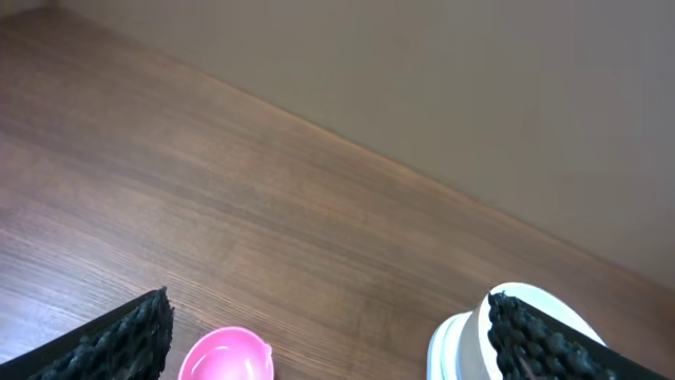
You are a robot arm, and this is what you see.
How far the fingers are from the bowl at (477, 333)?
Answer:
~0.253 m
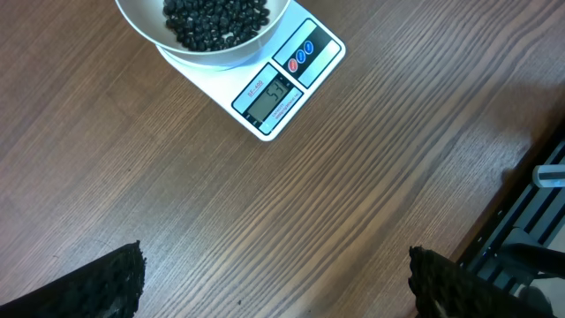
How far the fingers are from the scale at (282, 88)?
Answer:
~0.261 m
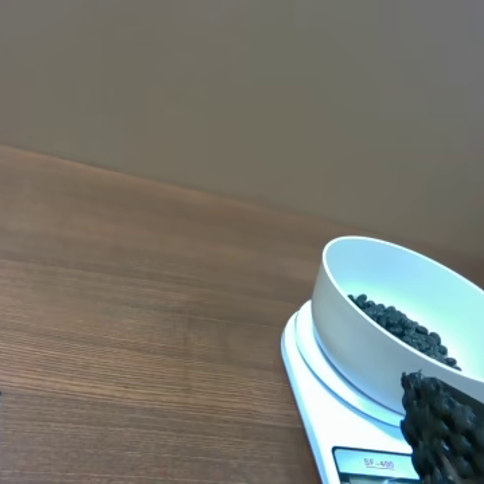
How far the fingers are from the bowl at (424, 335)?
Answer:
~0.329 m
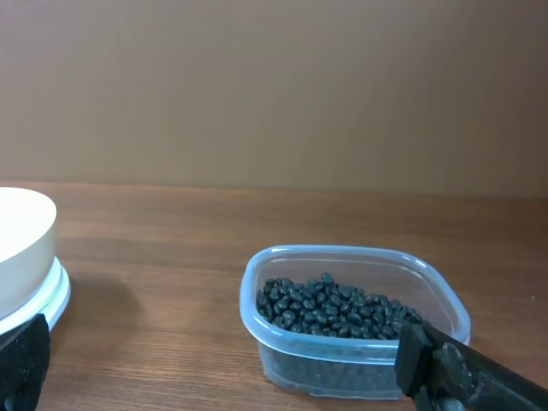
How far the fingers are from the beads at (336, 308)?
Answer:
~0.214 m
